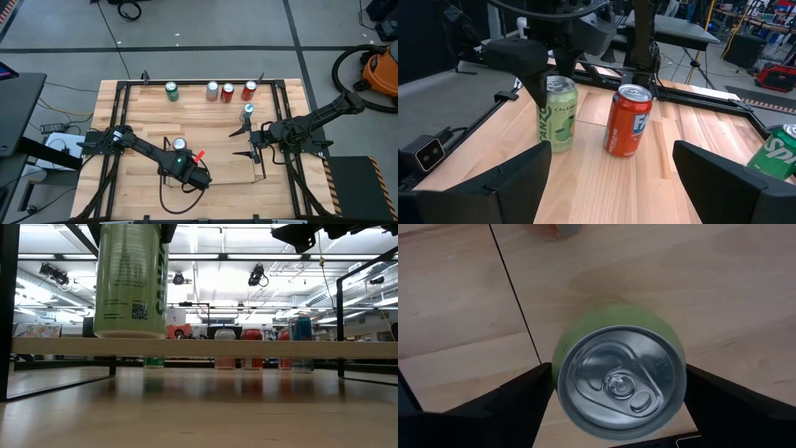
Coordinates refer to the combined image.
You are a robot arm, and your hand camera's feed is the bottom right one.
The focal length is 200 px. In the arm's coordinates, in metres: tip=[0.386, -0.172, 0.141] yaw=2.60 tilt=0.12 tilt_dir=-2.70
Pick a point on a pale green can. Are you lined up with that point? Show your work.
Pale green can: at (615, 342)
Spot straight below the gripper: (616, 372)
Error right in the image ≈ -0.004 m
Error up in the image ≈ 0.023 m
Image right, in the arm's axes = (cos(yaw), sin(yaw)) = (cos(2.60), sin(2.60)) = (-0.857, 0.516)
Image up, in the arm's axes = (-sin(yaw), cos(yaw)) = (-0.516, -0.857)
Move = error right * image right + error up * image up = -0.004 * (-0.857, 0.516) + 0.023 * (-0.516, -0.857) = (-0.008, -0.022) m
Target = tip + move = (0.386, -0.172) + (-0.008, -0.022) = (0.378, -0.194) m
Distance to move = sqrt((-0.008)^2 + (-0.022)^2) = 0.023 m
Lined up (within 0.02 m)? 0.023 >= 0.02, so no
